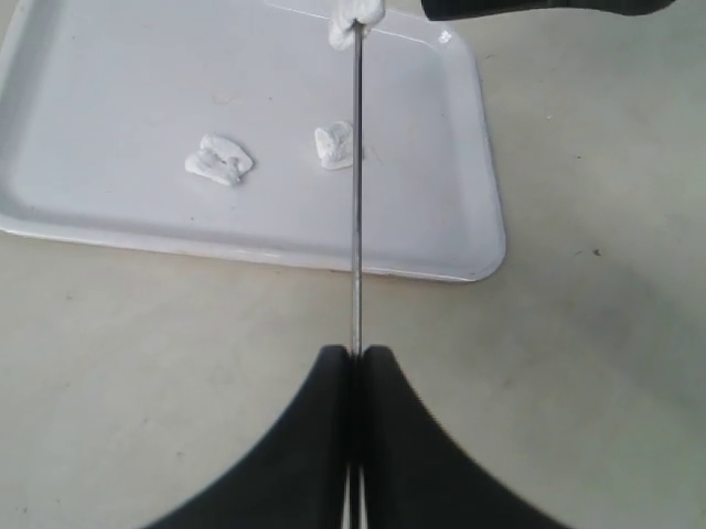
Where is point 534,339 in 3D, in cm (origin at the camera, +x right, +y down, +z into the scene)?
(9.7, 5.3, 28.9)

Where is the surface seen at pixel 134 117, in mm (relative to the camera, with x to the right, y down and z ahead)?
(-108, -61, 271)

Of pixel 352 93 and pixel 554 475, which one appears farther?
pixel 352 93

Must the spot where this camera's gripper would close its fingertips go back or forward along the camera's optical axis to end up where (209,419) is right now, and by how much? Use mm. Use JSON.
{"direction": "forward", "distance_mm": 102}

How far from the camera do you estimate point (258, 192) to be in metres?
0.274

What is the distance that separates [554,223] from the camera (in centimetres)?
33.3

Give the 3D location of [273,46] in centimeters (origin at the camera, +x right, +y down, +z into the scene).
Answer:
(-4.6, -11.4, 32.0)

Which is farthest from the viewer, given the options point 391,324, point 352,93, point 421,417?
point 352,93

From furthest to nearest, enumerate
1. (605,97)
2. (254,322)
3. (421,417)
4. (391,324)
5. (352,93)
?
(605,97) → (352,93) → (391,324) → (254,322) → (421,417)

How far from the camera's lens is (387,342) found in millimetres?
262

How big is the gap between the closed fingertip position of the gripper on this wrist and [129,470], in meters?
0.133

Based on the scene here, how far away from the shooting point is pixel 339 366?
103 mm

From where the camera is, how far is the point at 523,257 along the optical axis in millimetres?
313

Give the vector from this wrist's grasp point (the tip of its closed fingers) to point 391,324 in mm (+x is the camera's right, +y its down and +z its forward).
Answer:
(18, 10, 147)

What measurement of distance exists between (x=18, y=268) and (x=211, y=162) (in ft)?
0.313

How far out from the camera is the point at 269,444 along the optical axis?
77mm

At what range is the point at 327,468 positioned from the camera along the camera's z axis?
7.1 cm

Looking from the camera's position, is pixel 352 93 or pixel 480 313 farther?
pixel 352 93

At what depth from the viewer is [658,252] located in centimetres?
35.0

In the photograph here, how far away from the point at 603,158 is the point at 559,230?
8.2 cm

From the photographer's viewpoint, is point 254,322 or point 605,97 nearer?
point 254,322

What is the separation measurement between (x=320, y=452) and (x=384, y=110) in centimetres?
27.4

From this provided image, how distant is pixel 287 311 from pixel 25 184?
0.416 ft

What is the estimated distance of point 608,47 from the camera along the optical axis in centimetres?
44.0

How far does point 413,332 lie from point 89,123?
0.186 metres

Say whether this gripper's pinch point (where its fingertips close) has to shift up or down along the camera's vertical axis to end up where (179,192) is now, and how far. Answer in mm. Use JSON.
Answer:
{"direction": "up", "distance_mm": 55}

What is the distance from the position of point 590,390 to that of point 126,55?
0.299 meters
